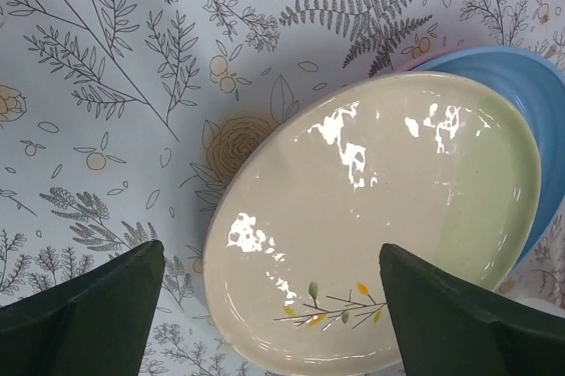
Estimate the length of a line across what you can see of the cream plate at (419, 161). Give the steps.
True span ≈ 20.0 cm
Opposite edges: (223, 334), (515, 108)
Span in pixels = √((515 - 223)² + (334 - 108)²) = 369 px
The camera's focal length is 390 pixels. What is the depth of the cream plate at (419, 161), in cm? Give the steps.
Depth = focal length × true span / span in pixels = 390 × 20.0 / 369 = 21.1 cm
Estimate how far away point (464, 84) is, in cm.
18.7
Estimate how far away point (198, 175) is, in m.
0.217
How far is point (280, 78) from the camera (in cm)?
20.9
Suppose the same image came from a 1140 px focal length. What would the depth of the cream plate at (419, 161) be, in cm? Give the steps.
Depth = focal length × true span / span in pixels = 1140 × 20.0 / 369 = 61.8 cm
